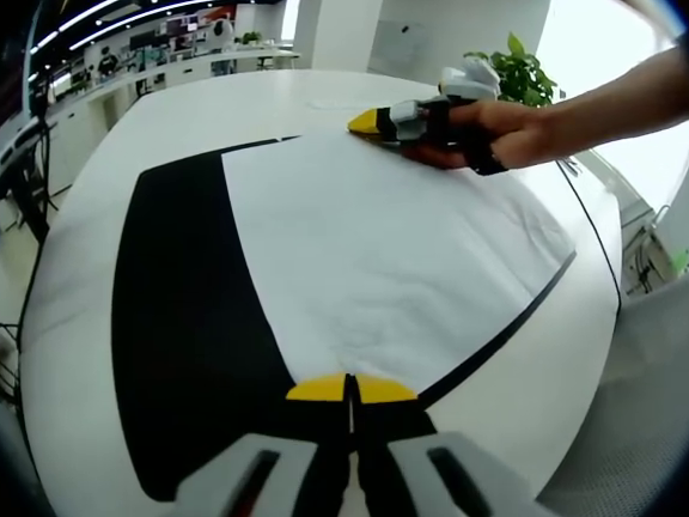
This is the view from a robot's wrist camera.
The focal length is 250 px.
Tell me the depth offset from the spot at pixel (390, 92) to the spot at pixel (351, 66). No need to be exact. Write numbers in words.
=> one thousand six hundred fifty-three millimetres
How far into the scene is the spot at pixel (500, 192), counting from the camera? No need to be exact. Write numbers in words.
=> two hundred seventy-eight millimetres
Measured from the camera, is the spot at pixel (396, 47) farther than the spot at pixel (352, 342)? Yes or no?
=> yes
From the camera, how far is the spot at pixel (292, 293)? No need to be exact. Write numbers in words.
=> one hundred forty-nine millimetres
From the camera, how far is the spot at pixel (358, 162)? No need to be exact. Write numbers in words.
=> two hundred sixty-two millimetres
